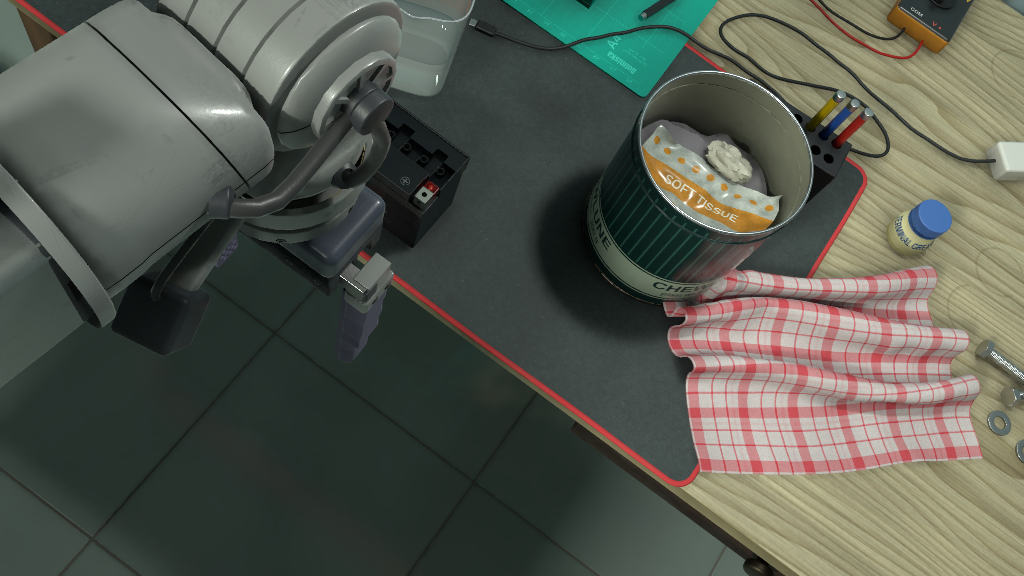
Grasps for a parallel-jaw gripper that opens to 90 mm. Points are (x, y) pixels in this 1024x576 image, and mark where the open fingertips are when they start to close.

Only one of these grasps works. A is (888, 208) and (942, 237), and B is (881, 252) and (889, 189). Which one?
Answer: A

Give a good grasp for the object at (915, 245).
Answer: [[893, 205], [934, 256]]

